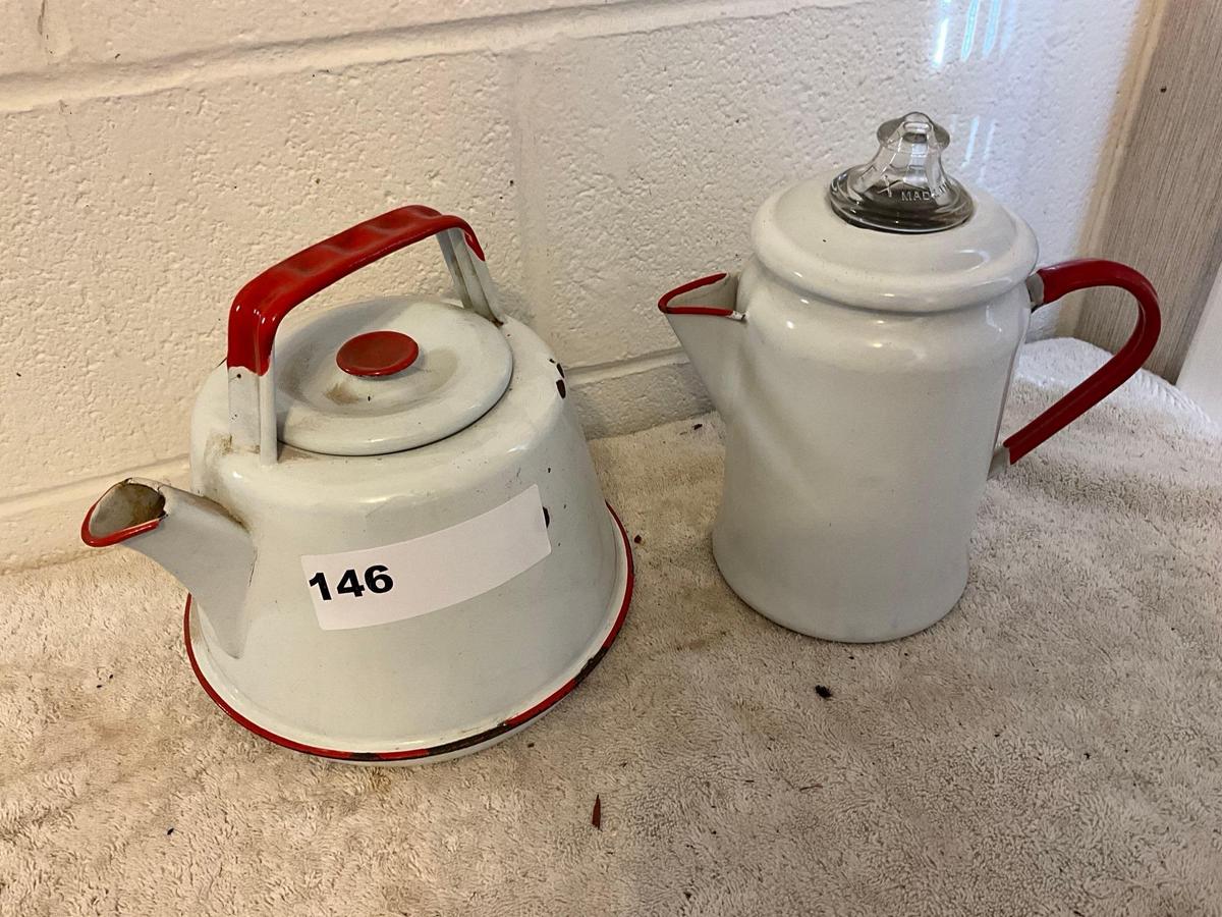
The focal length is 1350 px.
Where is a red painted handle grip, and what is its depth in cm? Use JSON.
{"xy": [324, 273], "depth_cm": 53.9}
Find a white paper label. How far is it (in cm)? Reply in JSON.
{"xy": [429, 568], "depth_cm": 55.7}
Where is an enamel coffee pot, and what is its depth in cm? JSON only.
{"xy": [875, 384], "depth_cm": 56.5}
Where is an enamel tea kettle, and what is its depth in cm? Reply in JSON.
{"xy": [384, 514], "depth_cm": 54.1}
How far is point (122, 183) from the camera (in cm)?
62.5
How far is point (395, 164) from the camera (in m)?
0.660
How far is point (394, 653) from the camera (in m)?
0.573
